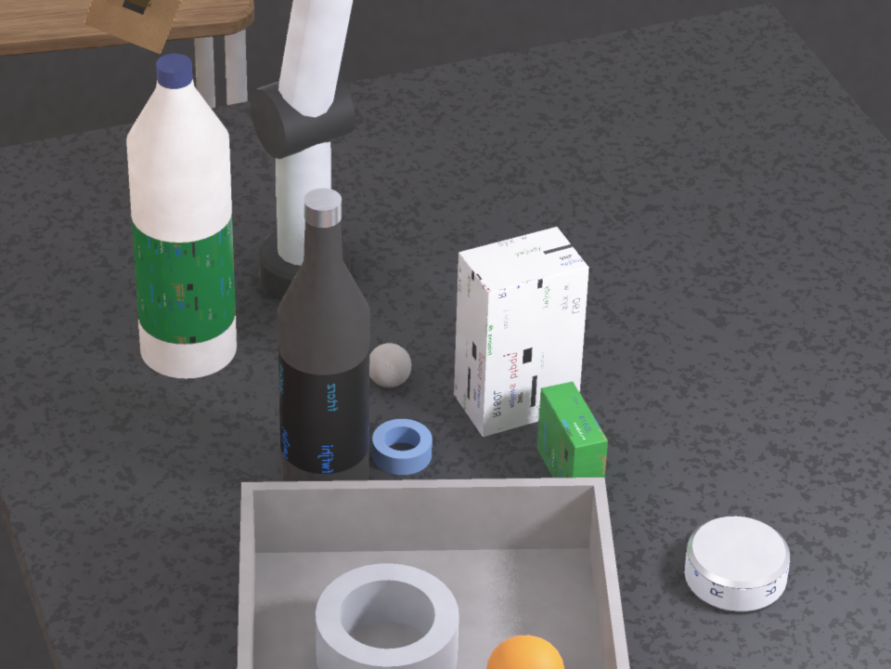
From where the picture was taken, the box at (518, 326) is about 2.28 m away.
From the viewpoint of this photo, the surface at (689, 47) is 2.83 m away.
The box at (518, 326) and the bottle at (182, 228) sit about 0.30 m from each other.
The distance from the camera to the bottle at (182, 228) is 2.29 m.
The estimated distance from the surface at (225, 297) to the surface at (869, 1) is 2.35 m.
